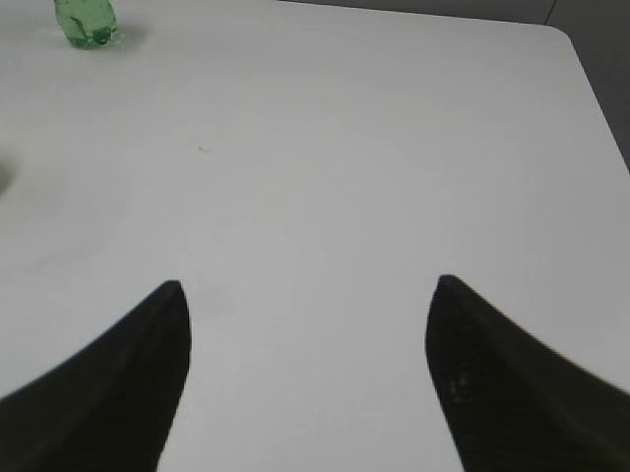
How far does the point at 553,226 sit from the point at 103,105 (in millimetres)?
427

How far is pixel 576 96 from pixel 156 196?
0.441 meters

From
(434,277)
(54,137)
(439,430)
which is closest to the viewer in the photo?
(439,430)

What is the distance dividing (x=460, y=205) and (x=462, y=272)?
0.070 meters

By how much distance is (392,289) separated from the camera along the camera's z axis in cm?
36.0

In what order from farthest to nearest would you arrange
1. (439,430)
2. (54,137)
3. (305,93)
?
(305,93) → (54,137) → (439,430)

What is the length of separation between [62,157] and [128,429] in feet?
1.332

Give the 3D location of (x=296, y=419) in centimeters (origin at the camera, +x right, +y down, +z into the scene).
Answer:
(-1.3, 12.4, 29.8)

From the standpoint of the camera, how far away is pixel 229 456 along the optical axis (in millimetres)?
282

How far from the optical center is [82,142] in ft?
1.450

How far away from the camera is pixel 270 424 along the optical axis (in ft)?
0.969

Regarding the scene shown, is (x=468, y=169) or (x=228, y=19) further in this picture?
(x=228, y=19)

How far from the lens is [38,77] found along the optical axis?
495 mm

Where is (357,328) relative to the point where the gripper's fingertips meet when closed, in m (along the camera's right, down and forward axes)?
(0.029, 0.052, 0.217)

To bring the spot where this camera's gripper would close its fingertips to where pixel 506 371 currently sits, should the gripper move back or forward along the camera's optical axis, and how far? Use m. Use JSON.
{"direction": "back", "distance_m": 0.038}

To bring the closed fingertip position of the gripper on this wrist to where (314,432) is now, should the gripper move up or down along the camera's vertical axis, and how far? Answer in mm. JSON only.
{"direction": "down", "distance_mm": 104}

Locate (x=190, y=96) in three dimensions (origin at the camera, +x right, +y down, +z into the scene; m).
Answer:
(-0.128, -0.122, 0.488)

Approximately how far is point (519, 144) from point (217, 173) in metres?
0.288

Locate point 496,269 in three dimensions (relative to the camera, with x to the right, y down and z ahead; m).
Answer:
(0.139, 0.040, 0.377)

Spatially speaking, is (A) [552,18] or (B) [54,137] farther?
(A) [552,18]

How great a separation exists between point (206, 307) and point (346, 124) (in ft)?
0.755

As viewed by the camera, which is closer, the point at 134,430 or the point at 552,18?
the point at 134,430

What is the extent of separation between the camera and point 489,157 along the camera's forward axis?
17.91 inches

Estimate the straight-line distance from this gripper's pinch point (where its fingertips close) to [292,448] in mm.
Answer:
200

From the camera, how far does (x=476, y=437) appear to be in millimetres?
95

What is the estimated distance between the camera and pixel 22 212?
0.389 meters

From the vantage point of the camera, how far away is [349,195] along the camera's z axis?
418 mm
